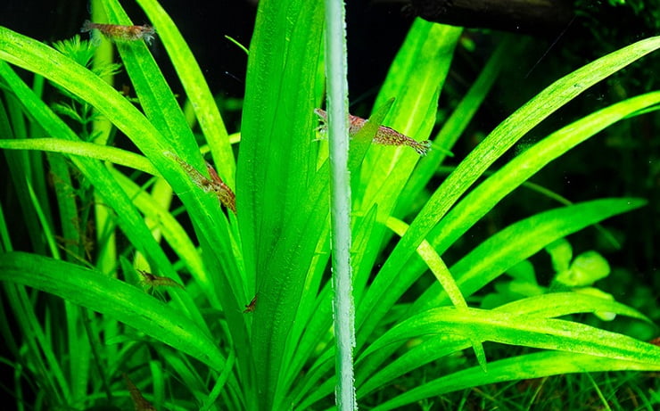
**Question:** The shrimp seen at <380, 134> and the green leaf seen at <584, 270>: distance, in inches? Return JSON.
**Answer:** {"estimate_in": 4.2}

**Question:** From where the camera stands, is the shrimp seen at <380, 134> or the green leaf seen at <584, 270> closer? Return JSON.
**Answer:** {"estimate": "shrimp"}

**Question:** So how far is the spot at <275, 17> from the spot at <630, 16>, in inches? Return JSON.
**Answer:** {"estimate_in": 4.7}

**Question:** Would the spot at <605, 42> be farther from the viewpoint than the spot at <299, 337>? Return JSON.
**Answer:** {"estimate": true}

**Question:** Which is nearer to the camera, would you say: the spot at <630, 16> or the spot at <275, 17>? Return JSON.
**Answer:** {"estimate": "spot at <275, 17>"}

